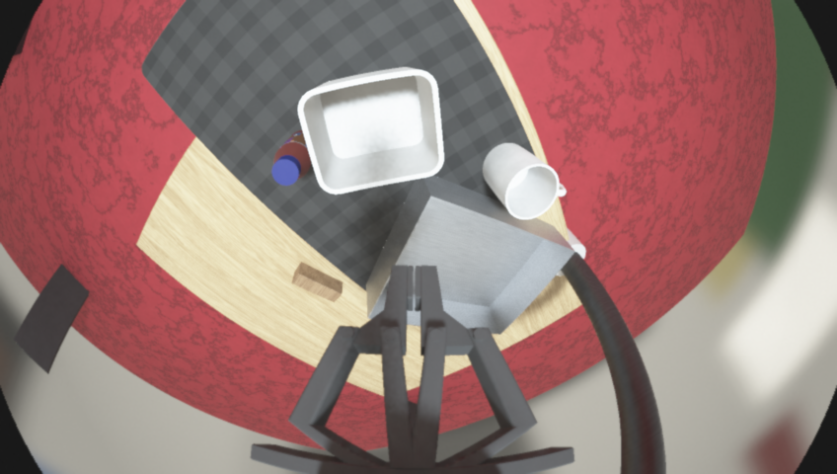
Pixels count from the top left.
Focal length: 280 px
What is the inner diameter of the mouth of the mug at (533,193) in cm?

7.6 centimeters

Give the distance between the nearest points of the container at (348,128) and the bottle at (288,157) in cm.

1.2 centimeters

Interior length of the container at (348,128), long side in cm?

12.1 centimeters

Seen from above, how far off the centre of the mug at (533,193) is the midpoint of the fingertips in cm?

19.7 centimeters

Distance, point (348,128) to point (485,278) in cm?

38.2 centimeters

